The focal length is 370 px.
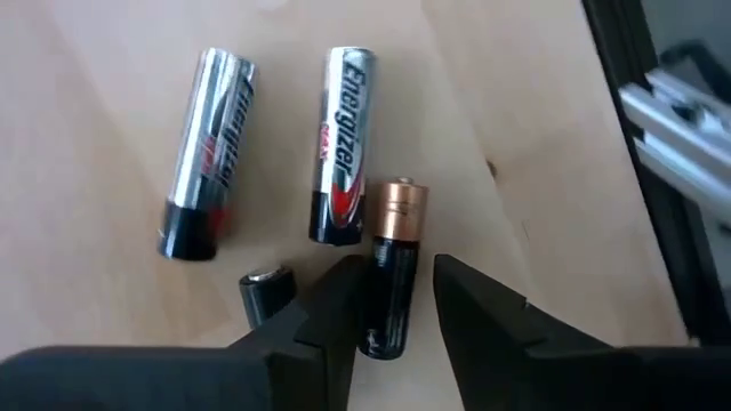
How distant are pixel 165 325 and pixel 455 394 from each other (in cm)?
8.9

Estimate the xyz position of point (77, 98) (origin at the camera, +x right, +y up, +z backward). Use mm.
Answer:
(-67, 25, -84)

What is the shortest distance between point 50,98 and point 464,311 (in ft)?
0.344

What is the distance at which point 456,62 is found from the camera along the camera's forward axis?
0.106 meters

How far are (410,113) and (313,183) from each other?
3.5 cm

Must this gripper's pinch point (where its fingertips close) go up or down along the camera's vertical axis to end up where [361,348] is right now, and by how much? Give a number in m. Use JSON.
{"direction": "down", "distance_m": 0.018}

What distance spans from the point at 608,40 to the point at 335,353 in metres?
0.125

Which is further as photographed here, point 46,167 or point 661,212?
point 661,212

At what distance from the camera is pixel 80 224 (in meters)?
0.088

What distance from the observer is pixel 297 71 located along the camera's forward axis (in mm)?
96

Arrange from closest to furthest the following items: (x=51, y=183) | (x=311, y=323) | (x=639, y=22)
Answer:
(x=311, y=323), (x=51, y=183), (x=639, y=22)

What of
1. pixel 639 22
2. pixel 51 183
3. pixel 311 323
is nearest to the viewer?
pixel 311 323

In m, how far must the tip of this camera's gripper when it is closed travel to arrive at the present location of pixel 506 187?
0.043

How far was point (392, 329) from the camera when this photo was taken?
0.316 feet

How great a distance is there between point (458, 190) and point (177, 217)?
76mm

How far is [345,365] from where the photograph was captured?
0.079 meters

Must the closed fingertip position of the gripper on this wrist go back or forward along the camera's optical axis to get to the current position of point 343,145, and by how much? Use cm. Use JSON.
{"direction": "back", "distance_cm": 2.2}

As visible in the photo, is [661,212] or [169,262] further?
[661,212]

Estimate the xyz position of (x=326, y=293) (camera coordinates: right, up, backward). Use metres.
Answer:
(-0.009, -0.018, -0.077)

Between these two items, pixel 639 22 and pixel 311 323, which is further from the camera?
pixel 639 22

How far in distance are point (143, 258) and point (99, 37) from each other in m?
0.053

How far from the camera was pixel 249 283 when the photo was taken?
91mm

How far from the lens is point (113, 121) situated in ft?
0.284

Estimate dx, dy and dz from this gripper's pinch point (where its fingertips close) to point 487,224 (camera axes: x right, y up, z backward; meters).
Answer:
(0.027, 0.014, -0.006)

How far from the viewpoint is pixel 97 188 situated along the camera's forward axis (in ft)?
0.288

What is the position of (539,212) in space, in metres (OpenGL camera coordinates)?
(0.056, -0.001, -0.120)

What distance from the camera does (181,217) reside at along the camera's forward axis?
8.3cm
